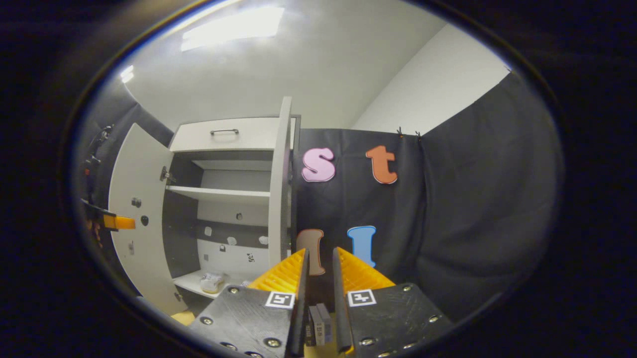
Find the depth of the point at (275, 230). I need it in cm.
Its depth is about 18.2 cm.
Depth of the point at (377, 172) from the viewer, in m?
Roughly 0.874 m.
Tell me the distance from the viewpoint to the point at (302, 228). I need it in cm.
I'd estimate 79.4 cm.
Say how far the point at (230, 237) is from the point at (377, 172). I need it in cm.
roughly 86.5 cm
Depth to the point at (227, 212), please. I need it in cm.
Somewhere near 66.4 cm.
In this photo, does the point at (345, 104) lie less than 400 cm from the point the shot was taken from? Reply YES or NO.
YES
